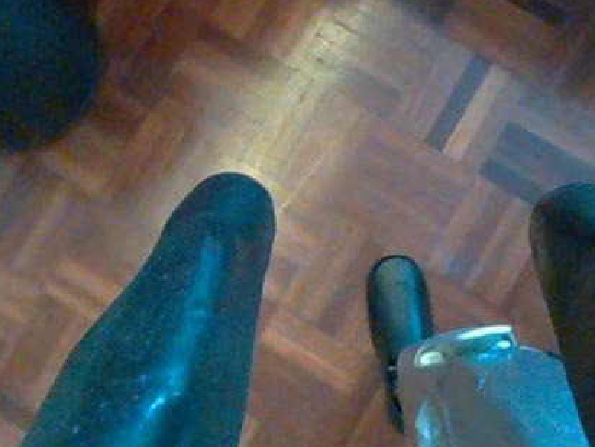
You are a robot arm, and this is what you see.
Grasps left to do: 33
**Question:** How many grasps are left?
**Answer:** There are 33 grasps left to do.

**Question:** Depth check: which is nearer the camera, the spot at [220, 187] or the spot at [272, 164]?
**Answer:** the spot at [220, 187]

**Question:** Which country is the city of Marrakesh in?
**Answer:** Morocco

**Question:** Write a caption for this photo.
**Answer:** Dark, rounded gripper-like shapes and a shiny, pale object are seen above a wooden parquet floor.

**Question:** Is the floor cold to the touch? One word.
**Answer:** Unknown

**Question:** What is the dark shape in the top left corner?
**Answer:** A dark, rounded object, partly visible

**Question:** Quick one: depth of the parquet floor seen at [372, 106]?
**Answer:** 67.7 centimeters

